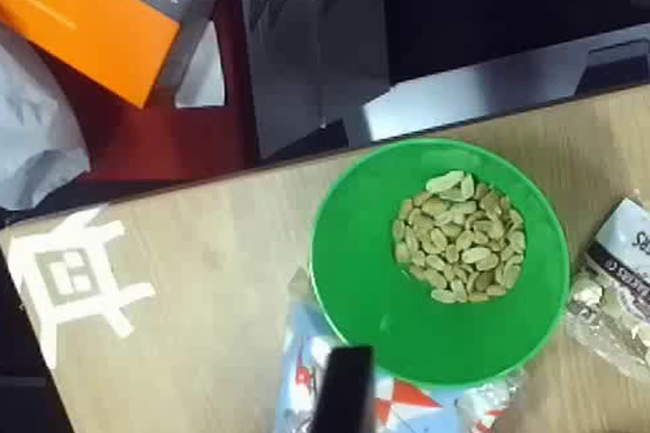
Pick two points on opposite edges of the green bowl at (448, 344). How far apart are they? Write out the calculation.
Actual size ≈ 15.9 cm
Edges: (336, 183), (546, 340)
Size in the image = sqrt((546 - 336)^2 + (340 - 183)^2) = 262 px
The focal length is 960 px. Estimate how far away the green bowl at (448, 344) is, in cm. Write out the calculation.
Depth = focal length * actual size / size in the image = 960 * 15.9 / 262 = 58.3 cm
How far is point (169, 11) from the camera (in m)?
0.775
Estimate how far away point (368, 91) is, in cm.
122.5
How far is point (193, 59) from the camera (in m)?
0.831
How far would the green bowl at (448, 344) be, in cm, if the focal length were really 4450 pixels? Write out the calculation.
Depth = focal length * actual size / size in the image = 4450 * 15.9 / 262 = 270.1 cm
